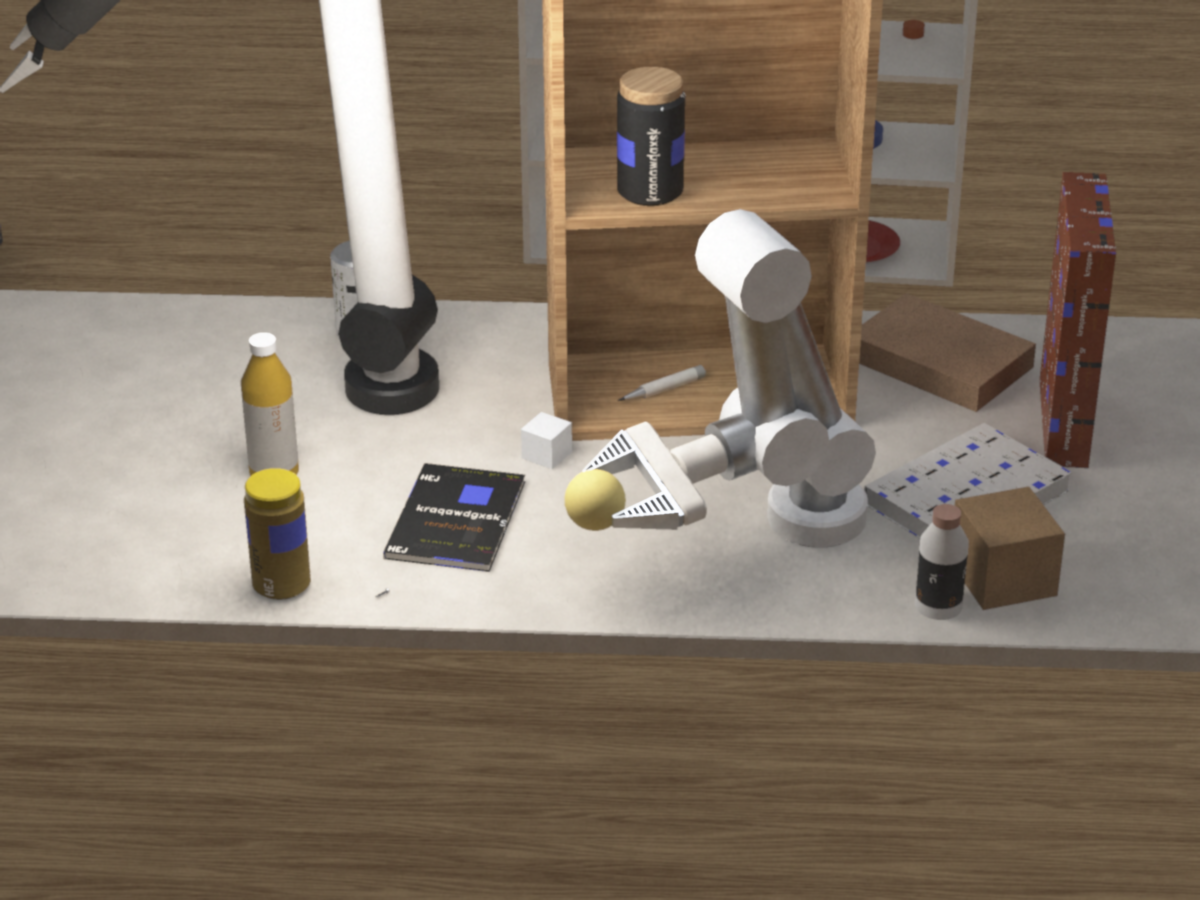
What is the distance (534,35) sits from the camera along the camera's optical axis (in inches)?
190.63

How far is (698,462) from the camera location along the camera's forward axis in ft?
9.098

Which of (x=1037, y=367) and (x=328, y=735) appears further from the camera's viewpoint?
(x=328, y=735)

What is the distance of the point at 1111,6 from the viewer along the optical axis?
19.698ft

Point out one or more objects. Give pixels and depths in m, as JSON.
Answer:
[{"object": "cube", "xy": [546, 440], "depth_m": 3.000}, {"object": "jar", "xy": [650, 136], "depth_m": 2.867}]

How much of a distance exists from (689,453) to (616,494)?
10.1cm

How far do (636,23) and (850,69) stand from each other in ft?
0.837

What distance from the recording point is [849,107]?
294.8 centimetres

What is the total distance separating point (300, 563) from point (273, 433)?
0.224m

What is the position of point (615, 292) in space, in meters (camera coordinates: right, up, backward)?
(0.019, 0.196, -3.162)

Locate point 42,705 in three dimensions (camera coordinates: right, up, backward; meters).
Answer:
(-0.856, -0.392, -3.898)

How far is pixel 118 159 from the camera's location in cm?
537.7

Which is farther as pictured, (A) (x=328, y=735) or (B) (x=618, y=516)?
(A) (x=328, y=735)

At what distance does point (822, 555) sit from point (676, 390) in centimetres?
36.1

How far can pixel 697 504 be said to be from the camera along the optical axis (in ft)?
8.984

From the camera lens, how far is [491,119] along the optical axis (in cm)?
552.7

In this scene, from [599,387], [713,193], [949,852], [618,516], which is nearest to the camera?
[618,516]

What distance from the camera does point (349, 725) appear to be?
3.858m
